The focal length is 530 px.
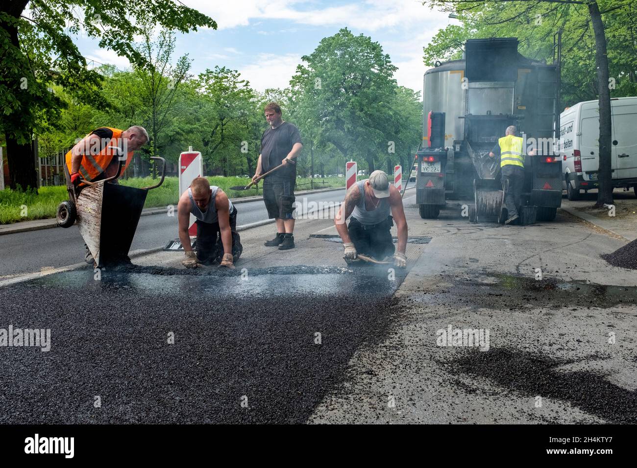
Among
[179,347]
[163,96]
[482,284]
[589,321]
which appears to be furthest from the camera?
[163,96]

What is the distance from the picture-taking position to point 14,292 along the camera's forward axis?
16.7 feet

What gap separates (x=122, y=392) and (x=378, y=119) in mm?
43677

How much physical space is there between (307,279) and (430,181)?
7.29 meters

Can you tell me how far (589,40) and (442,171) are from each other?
1003cm

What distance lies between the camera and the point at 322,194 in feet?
102

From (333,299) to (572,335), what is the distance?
6.50ft

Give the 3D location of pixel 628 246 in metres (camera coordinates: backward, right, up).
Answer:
(-7.21, 4.23, -0.17)

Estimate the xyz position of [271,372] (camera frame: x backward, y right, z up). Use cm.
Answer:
(-308, -27, -81)

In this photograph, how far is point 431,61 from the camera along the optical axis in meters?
35.5

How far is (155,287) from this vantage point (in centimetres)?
534

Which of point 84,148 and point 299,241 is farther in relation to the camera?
point 299,241

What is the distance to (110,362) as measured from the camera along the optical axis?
10.7 feet

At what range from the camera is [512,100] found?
12.6 m

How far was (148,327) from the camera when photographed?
4.00 meters

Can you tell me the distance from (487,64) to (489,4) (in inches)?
171

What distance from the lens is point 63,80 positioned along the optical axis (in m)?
16.4

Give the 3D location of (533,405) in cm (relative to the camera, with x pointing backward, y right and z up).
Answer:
(-269, 110, -87)

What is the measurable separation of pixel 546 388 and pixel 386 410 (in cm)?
95

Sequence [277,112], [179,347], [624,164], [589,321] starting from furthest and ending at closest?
[624,164], [277,112], [589,321], [179,347]

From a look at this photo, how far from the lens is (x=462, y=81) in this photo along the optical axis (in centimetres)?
1309
